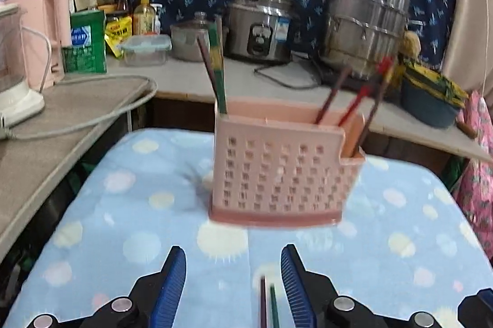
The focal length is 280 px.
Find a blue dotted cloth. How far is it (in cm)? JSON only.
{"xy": [405, 251], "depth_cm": 33.1}
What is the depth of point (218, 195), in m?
0.333
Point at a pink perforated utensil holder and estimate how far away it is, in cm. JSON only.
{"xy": [282, 170], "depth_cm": 30.7}
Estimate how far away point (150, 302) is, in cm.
8.0
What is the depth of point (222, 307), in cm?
26.1
